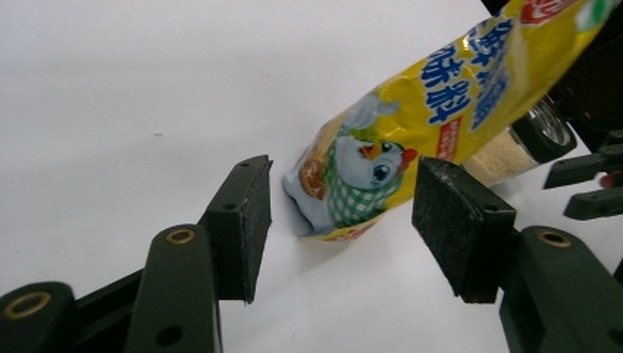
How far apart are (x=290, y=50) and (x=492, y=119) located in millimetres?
209

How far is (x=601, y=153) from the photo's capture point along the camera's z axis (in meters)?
0.258

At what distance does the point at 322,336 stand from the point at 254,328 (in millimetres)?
45

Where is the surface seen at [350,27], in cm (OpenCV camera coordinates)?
(4.3, -16.7, 35.5)

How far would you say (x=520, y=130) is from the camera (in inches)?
11.13

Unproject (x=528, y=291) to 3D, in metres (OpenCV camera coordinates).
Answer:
(0.044, 0.024, 0.065)

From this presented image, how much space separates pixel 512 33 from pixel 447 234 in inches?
4.27

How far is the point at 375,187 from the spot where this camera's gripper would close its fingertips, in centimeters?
5.9

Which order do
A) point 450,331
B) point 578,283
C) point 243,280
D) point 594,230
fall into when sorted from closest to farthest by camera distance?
1. point 578,283
2. point 243,280
3. point 450,331
4. point 594,230

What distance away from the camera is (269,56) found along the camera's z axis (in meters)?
0.279

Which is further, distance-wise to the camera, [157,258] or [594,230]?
[594,230]

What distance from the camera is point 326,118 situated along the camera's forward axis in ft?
0.921

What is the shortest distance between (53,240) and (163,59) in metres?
0.138

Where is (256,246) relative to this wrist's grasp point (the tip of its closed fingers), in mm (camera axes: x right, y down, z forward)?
(-25, 17, -24)

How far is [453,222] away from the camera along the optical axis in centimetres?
8.1

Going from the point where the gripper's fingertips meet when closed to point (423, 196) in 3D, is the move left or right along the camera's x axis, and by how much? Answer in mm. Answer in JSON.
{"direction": "right", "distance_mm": 25}

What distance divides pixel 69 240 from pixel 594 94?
1.427 ft

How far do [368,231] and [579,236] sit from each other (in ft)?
1.084

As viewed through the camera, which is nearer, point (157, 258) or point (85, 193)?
point (157, 258)

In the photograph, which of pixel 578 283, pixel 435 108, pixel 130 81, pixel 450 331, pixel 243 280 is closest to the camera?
pixel 578 283

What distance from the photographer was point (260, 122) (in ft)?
0.808

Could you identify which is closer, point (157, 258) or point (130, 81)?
point (157, 258)

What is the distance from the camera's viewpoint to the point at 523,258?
0.066m

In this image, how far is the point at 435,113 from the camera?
6.27 inches

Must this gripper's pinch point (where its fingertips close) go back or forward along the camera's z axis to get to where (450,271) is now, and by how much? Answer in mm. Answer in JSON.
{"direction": "back", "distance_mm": 29}

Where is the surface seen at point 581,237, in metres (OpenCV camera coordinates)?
(0.341, 0.077, 0.400)

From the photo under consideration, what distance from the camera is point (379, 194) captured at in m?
0.163
